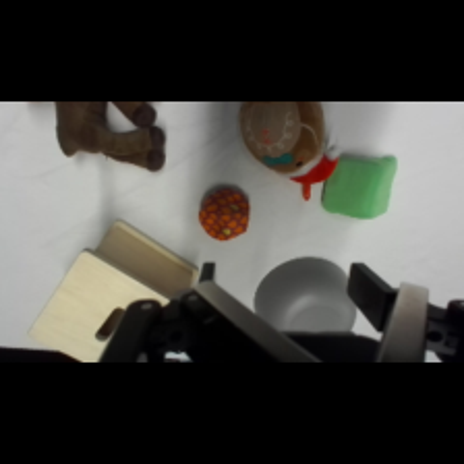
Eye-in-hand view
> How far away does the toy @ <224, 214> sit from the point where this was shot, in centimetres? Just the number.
32.8
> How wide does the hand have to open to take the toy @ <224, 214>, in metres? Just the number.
0.068
